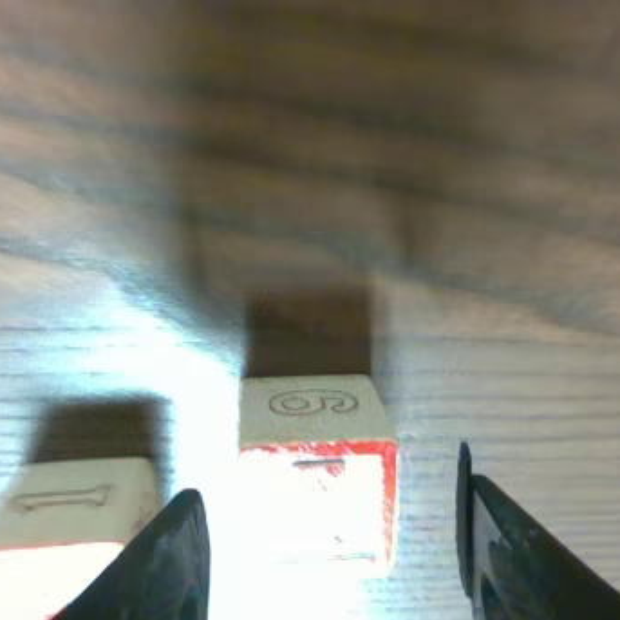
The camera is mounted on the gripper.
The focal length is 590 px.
> From this photo, how wide is the block at (317, 472)?
Options: 0.028 metres | 0.015 metres
0.028 metres
> Need depth of the block at (317, 472) from the camera.
Options: 0.062 metres | 0.022 metres | 0.037 metres | 0.103 metres
0.103 metres
